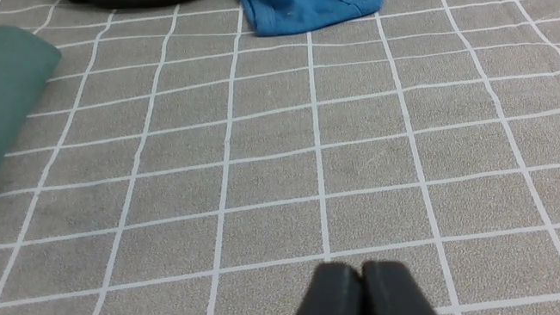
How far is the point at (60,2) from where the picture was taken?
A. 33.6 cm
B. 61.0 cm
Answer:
B
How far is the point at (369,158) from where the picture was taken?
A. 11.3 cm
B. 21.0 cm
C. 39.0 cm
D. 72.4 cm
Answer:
C
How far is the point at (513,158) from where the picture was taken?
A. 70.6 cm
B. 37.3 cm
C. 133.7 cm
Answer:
B
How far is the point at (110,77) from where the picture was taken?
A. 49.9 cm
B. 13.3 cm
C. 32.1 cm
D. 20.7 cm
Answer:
A
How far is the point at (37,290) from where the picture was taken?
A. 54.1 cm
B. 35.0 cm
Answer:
B
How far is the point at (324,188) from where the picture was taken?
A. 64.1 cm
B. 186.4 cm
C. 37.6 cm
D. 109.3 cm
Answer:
C
